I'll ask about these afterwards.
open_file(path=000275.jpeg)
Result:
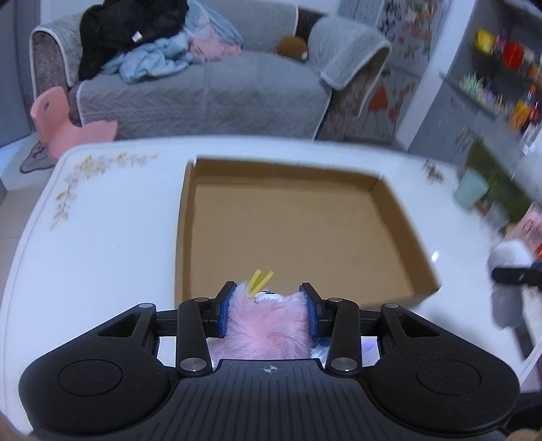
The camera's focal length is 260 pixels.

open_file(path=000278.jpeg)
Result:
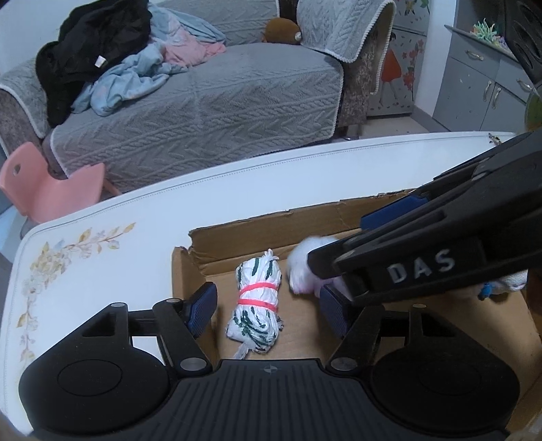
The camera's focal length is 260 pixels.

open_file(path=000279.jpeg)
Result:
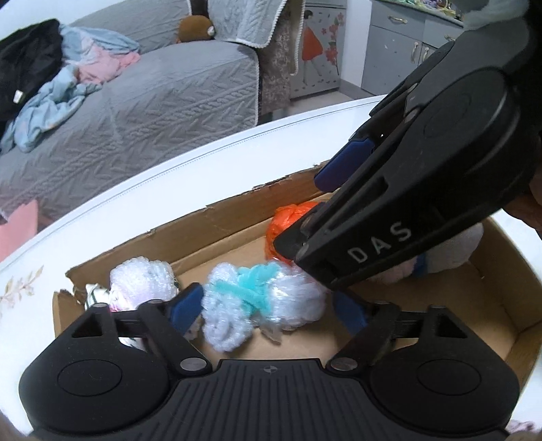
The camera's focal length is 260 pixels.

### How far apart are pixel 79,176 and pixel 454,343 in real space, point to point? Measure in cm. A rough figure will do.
98

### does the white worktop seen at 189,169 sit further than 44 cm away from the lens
No.

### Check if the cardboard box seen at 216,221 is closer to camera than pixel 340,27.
Yes.

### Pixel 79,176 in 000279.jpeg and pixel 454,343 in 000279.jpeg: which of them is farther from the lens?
pixel 79,176 in 000279.jpeg

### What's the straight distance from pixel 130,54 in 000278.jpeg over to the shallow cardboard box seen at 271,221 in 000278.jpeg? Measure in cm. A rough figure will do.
98

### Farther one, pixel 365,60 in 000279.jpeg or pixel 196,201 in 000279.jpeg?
pixel 365,60 in 000279.jpeg

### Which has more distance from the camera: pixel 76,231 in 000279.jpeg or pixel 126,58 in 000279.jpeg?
pixel 126,58 in 000279.jpeg

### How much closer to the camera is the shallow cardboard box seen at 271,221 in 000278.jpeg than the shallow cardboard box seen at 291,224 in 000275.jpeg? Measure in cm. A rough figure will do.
16

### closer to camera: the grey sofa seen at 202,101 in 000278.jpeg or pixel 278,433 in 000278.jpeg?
pixel 278,433 in 000278.jpeg

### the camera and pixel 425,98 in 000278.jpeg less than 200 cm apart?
Yes.

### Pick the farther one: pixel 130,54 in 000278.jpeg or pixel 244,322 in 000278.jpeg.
pixel 130,54 in 000278.jpeg

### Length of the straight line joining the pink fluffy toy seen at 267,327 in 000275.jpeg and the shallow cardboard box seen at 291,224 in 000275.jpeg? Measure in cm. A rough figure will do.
24

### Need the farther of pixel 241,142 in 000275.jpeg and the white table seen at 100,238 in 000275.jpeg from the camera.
pixel 241,142 in 000275.jpeg

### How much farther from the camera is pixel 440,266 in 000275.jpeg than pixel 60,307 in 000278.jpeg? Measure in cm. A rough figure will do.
18

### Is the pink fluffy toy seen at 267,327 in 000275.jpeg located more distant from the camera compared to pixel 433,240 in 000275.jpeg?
No.

